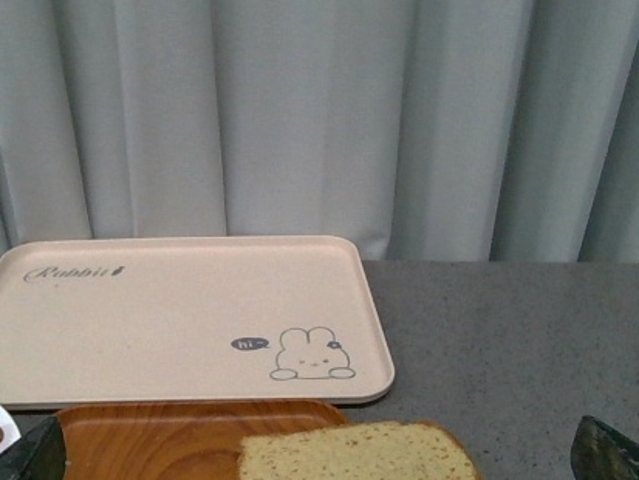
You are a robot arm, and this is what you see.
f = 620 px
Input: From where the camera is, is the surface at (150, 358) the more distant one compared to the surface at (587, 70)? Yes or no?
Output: No
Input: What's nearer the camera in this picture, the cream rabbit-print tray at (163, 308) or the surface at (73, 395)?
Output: The surface at (73, 395)
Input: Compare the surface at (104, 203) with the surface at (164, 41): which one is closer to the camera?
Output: The surface at (164, 41)
